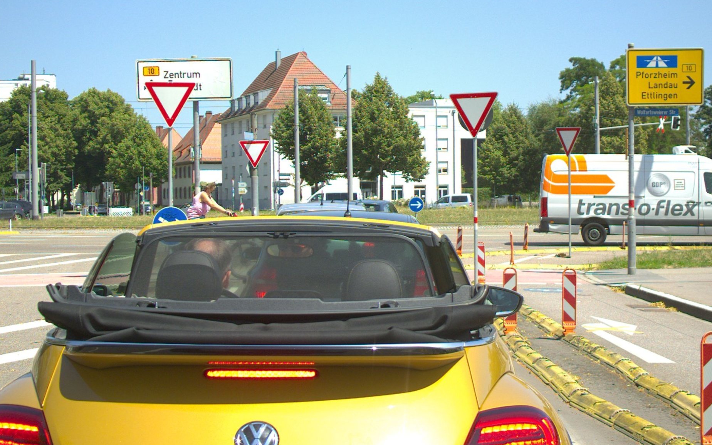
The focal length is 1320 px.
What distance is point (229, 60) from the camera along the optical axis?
83.6ft

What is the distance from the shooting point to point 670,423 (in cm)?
915

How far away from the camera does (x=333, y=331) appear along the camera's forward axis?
3.78 metres

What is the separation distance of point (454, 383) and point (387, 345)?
224 mm

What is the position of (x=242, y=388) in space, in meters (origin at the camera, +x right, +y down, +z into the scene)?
(-0.30, 0.44, 3.48)

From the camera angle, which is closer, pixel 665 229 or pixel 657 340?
pixel 657 340

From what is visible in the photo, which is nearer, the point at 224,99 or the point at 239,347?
the point at 239,347

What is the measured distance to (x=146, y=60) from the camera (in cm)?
2510

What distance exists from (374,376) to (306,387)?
9.2 inches

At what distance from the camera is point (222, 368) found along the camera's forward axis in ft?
11.7

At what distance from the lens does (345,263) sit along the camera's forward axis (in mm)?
4651

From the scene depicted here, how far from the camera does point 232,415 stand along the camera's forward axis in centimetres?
342

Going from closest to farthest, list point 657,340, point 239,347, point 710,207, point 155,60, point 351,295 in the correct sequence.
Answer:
point 239,347
point 351,295
point 657,340
point 155,60
point 710,207

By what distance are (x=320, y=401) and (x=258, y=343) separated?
1.02 feet

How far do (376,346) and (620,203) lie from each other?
114ft

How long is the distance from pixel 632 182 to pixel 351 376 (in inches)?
1389

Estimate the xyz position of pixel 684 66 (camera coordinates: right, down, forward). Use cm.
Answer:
(635, -300, 2553)

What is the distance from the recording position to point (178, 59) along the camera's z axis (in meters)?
25.4

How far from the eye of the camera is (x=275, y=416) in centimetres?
342

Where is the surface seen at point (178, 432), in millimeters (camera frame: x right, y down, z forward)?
(-451, 532, 3366)

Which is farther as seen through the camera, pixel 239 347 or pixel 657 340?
pixel 657 340

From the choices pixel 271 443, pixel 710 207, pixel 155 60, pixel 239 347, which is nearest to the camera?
pixel 271 443

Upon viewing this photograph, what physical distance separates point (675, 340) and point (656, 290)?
6.27 metres
